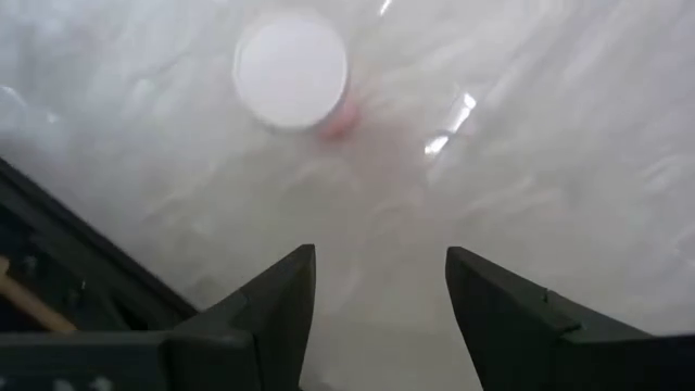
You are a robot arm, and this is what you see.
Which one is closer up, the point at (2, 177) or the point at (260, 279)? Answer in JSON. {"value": "point at (260, 279)"}
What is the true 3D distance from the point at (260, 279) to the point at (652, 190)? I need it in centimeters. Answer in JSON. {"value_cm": 15.3}
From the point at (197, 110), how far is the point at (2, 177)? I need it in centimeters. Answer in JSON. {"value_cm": 8.9}
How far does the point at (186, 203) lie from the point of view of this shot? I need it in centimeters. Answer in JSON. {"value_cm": 15.3}
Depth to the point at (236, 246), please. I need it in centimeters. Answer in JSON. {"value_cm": 15.4}
